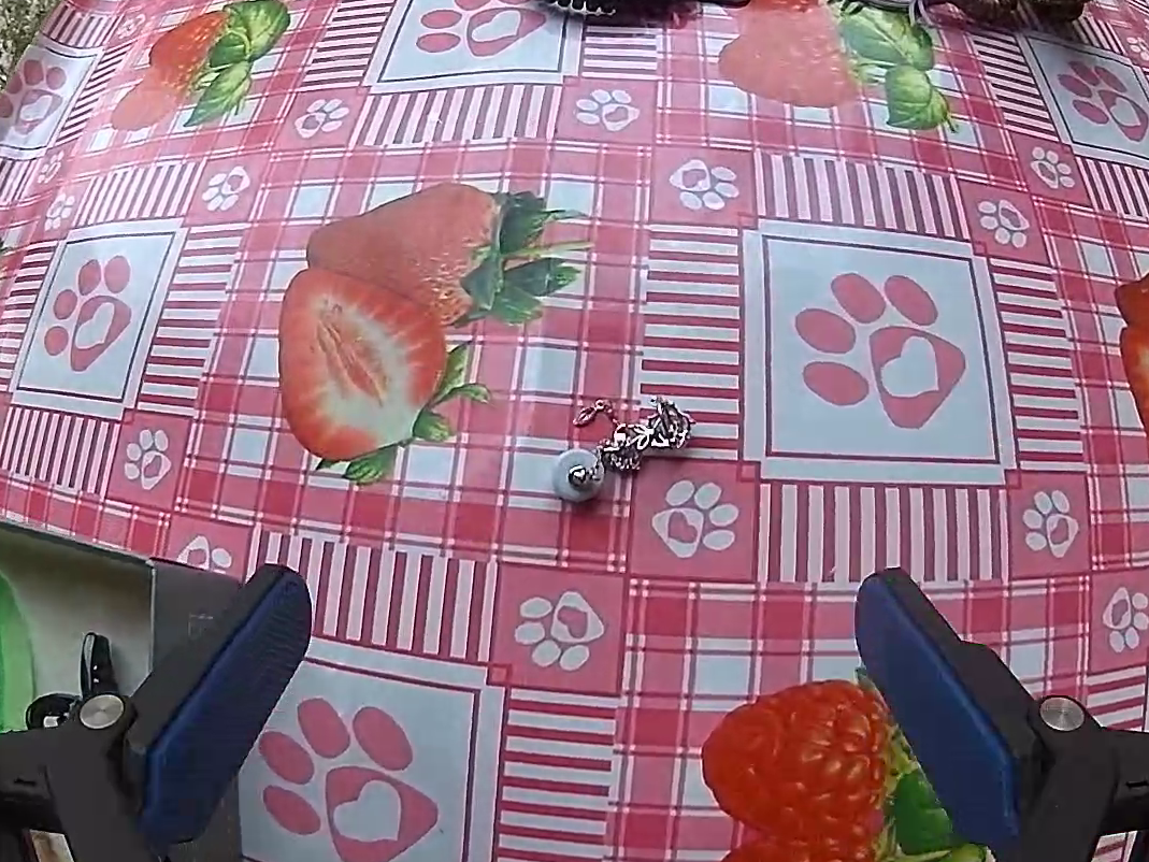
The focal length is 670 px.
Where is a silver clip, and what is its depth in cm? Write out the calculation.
Location: (660, 429)
Endpoints: (556, 469), (674, 405)
Size in pixels = sqrt((674 - 556)^2 + (469 - 405)^2) = 134 px
Real size ≈ 3.2 cm
Distance = focal length * real size / size in pixels = 670 * 3.2 / 134 = 16.0 cm
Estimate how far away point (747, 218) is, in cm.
18.1
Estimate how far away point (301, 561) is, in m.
0.156
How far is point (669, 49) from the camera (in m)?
0.208
